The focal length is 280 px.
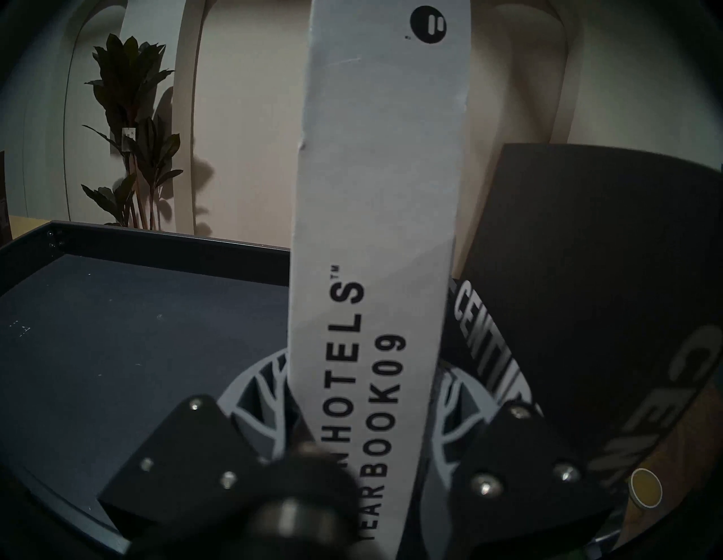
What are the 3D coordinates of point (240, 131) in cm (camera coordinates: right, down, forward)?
(-68.3, -87.7, 150.1)

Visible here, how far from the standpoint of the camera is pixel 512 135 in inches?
55.01

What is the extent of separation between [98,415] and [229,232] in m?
1.779

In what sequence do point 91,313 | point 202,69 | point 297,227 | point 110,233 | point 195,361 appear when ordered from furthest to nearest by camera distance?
point 202,69
point 110,233
point 91,313
point 195,361
point 297,227

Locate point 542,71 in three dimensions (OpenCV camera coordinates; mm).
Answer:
(1005, -1147, 1226)

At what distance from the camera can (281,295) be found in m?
0.375

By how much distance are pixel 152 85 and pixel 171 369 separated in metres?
1.606

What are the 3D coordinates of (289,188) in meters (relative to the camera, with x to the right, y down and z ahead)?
(-0.413, -0.557, 1.624)

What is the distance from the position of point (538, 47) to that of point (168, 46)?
199.2cm

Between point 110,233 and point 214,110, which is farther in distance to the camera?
point 214,110

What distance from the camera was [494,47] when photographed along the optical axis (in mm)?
1212

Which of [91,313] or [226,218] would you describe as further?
[226,218]

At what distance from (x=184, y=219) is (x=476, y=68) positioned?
6.269ft

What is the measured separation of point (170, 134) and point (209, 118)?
256 millimetres

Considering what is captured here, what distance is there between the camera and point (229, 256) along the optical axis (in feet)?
1.239

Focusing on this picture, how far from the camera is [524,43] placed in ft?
3.853

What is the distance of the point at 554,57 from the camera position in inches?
46.41

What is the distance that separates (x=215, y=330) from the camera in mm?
292

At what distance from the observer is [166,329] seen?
279 mm

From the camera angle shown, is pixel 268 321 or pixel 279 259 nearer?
pixel 268 321

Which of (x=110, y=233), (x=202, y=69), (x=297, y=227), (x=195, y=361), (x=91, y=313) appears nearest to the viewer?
(x=297, y=227)

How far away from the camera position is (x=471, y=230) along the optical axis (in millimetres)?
1638

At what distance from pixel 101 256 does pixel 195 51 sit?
165.8 cm
